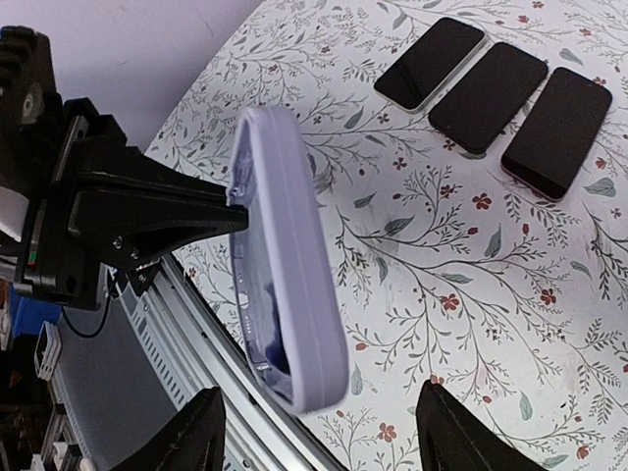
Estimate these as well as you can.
Question: From the camera, how far is pixel x=400, y=117?
Answer: 34.4 cm

Question: What is the depth value of pixel x=528, y=91?
Answer: 27.2 cm

Question: Estimate the camera's range to pixel x=502, y=101.
Answer: 28.3 cm

Question: Depth-wise, pixel x=503, y=35 or pixel x=542, y=257: which comes first?
Answer: pixel x=542, y=257

Question: What's the camera depth reading for pixel x=548, y=89?
Answer: 26.0 cm

Question: I'd like the distance from the camera to pixel x=380, y=117.
Answer: 35.7 cm

Question: How far is pixel x=503, y=35 away from pixel x=548, y=89?
Answer: 10.1 cm

